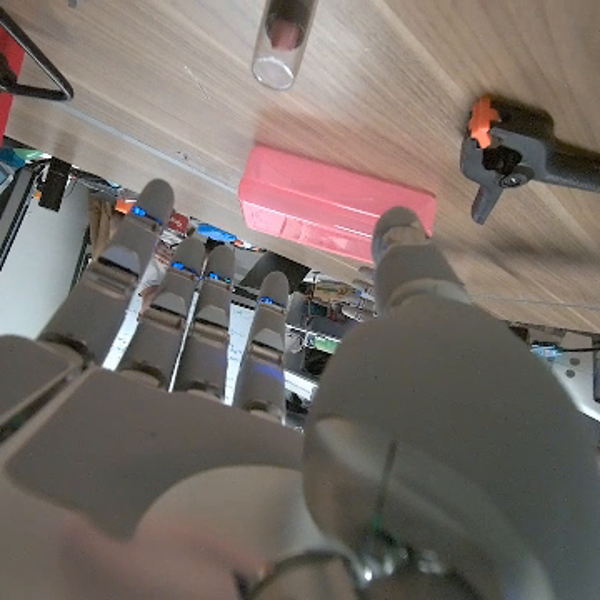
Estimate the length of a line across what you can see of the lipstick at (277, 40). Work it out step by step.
True size ~ 1.9 cm
Endpoints: (257, 35), (305, 48)
Size in the image = sqrt((305 - 257)**2 + (48 - 35)**2) = 50 px
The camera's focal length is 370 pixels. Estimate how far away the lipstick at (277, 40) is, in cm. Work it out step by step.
Distance from the camera = focal length * true size / size in the image = 370 * 1.9 / 50 = 14.1 cm
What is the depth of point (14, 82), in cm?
29.2
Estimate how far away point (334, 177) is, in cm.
37.5
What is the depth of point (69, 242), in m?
2.209
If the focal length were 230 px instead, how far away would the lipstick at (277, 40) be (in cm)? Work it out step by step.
Distance from the camera = focal length * true size / size in the image = 230 * 1.9 / 50 = 8.7 cm
